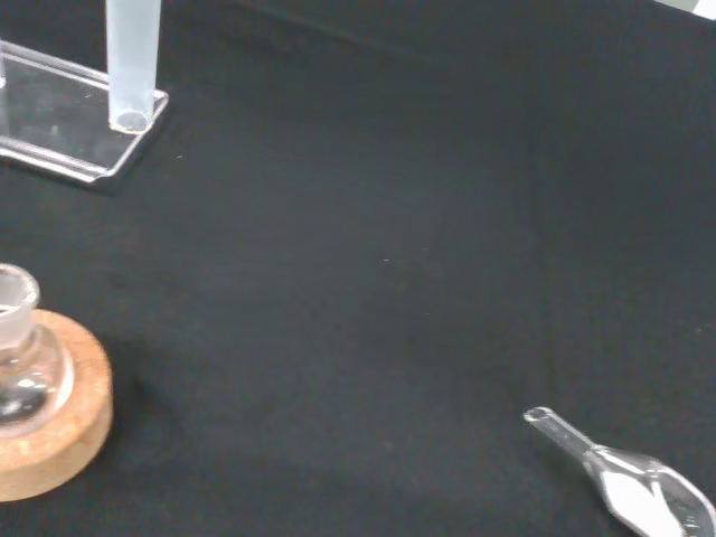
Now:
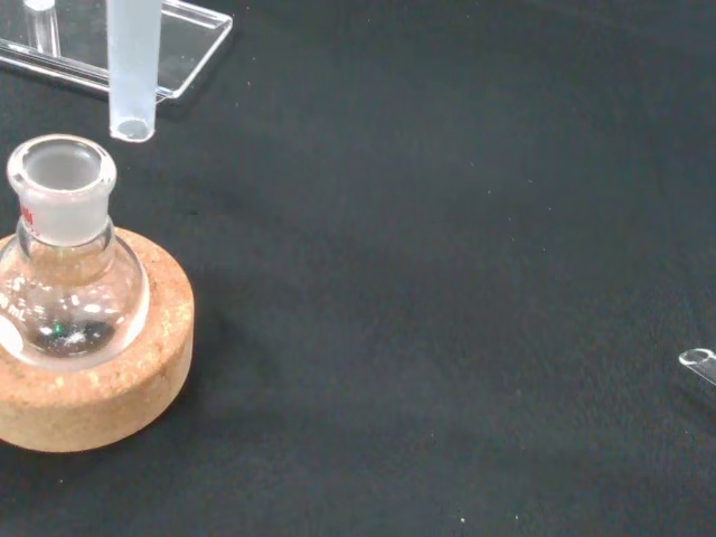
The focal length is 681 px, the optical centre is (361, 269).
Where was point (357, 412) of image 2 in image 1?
[250, 465]
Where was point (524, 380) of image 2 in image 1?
[395, 434]
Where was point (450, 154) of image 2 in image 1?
[355, 226]
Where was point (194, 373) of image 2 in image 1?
[112, 432]
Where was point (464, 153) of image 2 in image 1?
[368, 225]
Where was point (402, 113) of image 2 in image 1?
[316, 186]
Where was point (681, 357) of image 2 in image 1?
[527, 414]
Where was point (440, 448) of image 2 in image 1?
[317, 494]
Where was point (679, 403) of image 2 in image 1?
[524, 452]
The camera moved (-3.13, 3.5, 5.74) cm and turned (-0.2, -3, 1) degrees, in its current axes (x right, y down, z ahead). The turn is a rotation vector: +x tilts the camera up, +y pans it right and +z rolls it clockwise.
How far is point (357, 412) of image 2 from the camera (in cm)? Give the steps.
In image 1: (250, 465)
Lens distortion: small
Corrected for the turn = (250, 465) rotated by (0.2, 3, -1) degrees = (290, 463)
Shift in x = 290 − 357 = -67 px
Pixels from centre = 290 − 361 = -71 px
Depth = (focal length × move right − pixels from centre × move ahead) ÷ shift = (681 × (-3.13) − (-71) × 5.74) ÷ (-67) = (-2131.53 − (-407.54)) ÷ (-67) = -1723.99 ÷ (-67) = 25.7 cm
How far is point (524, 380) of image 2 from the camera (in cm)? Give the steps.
In image 1: (395, 434)
Lens distortion: small
Corrected for the turn = (395, 434) rotated by (0.2, 3, -1) degrees = (434, 431)
Shift in x = 434 − 524 = -90 px
Pixels from centre = 434 − 361 = 73 px
Depth = (focal length × move right − pixels from centre × move ahead) ÷ shift = (681 × (-3.13) − 73 × 5.74) ÷ (-90) = (-2131.53 − 419.02) ÷ (-90) = -2550.55 ÷ (-90) = 28.3 cm
